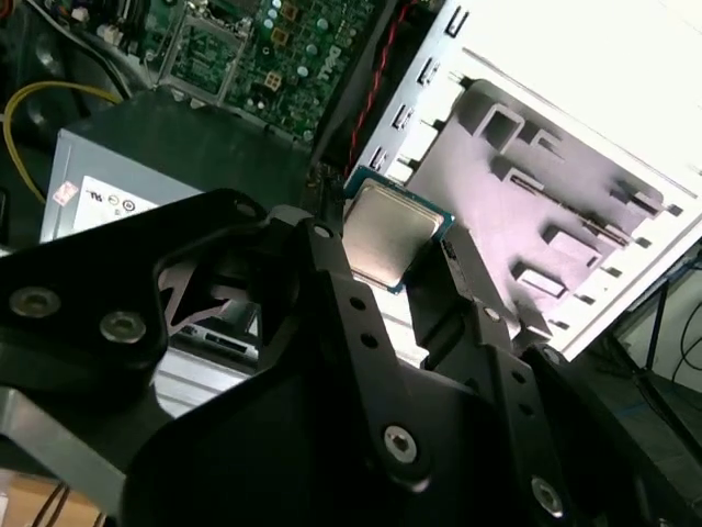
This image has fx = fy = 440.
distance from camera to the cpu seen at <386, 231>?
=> ~5.6in
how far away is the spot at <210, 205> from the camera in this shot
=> ~4.1in
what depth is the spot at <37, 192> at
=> ~11.8in
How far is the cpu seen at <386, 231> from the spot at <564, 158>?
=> ~11.9in
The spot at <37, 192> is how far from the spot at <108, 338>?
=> ~11.9in
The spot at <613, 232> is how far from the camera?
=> ~15.4in
